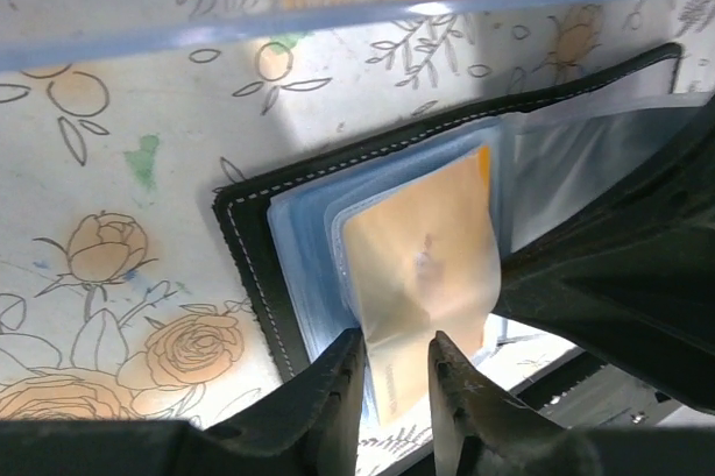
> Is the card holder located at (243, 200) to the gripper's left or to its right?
Left, as far as I can tell.
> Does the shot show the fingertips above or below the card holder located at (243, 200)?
In the shot, the fingertips are below the card holder located at (243, 200).
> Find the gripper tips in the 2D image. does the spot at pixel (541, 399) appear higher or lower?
The spot at pixel (541, 399) is lower in the 2D image.
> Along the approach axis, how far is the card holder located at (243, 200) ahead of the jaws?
0.5 inches more.
